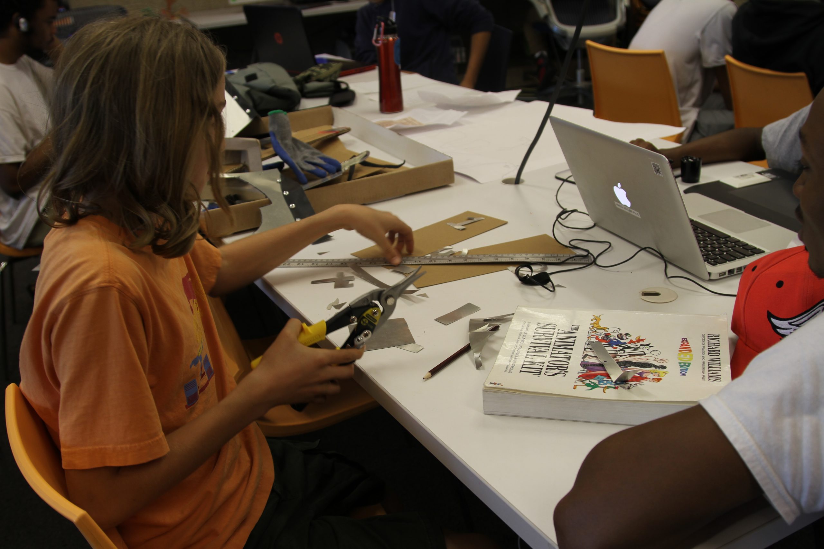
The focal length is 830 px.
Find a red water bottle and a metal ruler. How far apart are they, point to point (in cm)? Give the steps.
Red water bottle: at (388, 65), depth ≈ 196.4 cm
Metal ruler: at (441, 261), depth ≈ 121.3 cm
Offset across the image ≈ 48.5 cm
Depth offset = 196.4 - 121.3 = 75.1 cm
Distance = √(offset across the image² + depth offset²) = √(48.5² + 75.1²) = 89.4 cm
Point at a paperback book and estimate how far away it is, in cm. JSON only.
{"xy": [585, 383], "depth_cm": 88.2}
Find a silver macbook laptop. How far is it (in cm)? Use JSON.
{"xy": [661, 206], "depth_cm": 108.2}
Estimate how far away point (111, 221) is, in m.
0.905
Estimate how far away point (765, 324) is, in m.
0.929
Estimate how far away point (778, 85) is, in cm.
193.4
